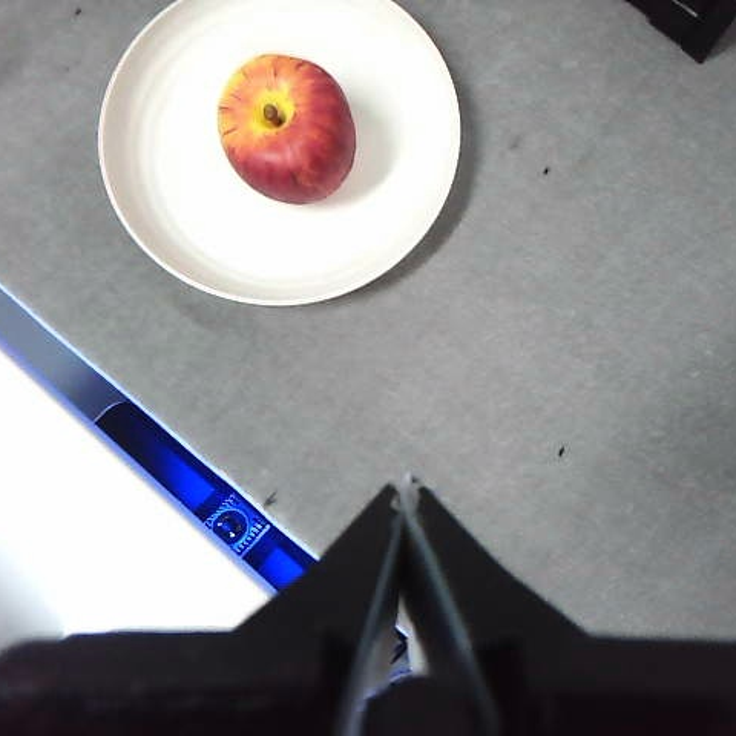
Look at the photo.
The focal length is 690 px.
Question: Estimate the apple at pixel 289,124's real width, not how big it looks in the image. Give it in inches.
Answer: Approximately 2.7 in.

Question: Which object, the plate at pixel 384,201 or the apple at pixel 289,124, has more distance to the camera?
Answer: The plate.

